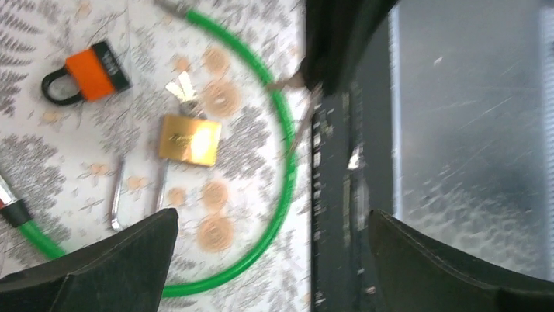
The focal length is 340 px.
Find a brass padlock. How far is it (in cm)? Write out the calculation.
Pixel: (190, 134)
Edge pixels: (160, 135), (218, 145)
Apparent size = √((218 − 160)² + (145 − 135)²) = 59 px
Actual size ≈ 5.7 cm
Depth = focal length × actual size / apparent size = 340 × 5.7 / 59 = 32.8 cm
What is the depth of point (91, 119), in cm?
31.7
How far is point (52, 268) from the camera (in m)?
0.08
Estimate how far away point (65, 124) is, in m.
0.31
